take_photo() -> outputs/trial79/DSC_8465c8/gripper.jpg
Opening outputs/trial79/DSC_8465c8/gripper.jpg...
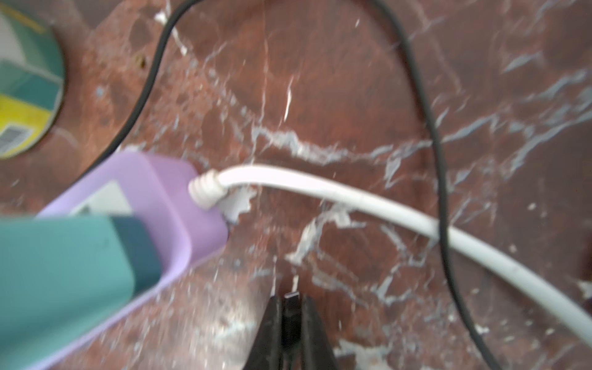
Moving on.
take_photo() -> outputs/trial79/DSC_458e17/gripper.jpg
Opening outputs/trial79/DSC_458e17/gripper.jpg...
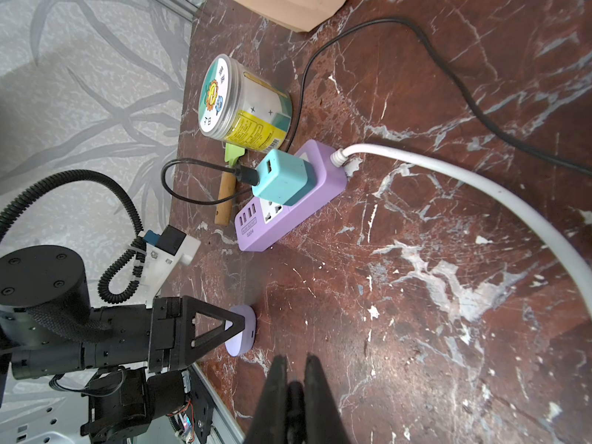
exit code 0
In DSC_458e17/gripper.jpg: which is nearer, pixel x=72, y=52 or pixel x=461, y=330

pixel x=461, y=330

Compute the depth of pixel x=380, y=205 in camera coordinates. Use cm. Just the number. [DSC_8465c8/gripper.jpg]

9.1

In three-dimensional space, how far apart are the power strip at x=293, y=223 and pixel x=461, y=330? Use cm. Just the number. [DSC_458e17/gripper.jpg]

17.4

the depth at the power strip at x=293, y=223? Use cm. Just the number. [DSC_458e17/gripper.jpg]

28.1

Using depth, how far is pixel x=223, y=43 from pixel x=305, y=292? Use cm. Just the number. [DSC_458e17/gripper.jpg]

47.1

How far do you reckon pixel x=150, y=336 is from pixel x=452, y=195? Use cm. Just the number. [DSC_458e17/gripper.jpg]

28.6

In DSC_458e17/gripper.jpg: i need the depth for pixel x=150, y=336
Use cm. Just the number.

23.9

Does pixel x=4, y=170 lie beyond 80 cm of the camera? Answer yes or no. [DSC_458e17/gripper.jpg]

No.

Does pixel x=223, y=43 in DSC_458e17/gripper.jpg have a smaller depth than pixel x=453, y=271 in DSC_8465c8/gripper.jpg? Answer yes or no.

No.

